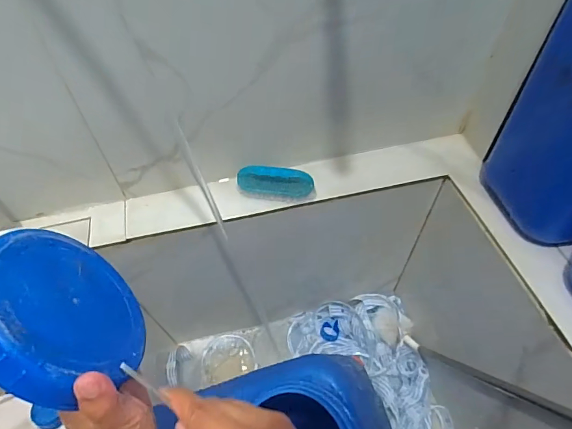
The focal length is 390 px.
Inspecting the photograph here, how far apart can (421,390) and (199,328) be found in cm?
49.5

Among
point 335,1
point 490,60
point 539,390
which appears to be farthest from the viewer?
point 490,60

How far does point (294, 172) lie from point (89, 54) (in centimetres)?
32.7

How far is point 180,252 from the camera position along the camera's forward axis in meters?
0.88

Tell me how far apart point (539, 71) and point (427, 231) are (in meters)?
0.47

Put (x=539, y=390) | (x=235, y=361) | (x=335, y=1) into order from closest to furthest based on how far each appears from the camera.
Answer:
(x=335, y=1) → (x=539, y=390) → (x=235, y=361)

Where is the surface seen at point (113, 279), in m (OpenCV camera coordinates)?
(-0.133, 0.050, 0.293)

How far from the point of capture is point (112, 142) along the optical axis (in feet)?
1.84

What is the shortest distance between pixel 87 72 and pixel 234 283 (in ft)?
1.92

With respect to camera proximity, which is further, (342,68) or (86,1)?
(342,68)

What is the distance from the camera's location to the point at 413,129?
25.88 inches

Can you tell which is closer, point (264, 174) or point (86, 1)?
point (86, 1)

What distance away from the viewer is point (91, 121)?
0.52 meters

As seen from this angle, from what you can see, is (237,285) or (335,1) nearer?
(335,1)

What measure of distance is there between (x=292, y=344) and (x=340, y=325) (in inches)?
4.65

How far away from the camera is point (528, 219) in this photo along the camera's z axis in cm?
55.7

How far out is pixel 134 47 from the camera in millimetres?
486

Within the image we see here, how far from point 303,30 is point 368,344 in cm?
65.0

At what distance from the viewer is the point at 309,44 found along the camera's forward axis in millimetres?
520

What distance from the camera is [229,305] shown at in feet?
3.06

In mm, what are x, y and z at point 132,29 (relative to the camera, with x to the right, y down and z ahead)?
(-190, -228, 472)

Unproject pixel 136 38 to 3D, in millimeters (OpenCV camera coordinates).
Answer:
(-188, -221, 480)

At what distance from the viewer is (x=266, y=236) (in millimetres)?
936
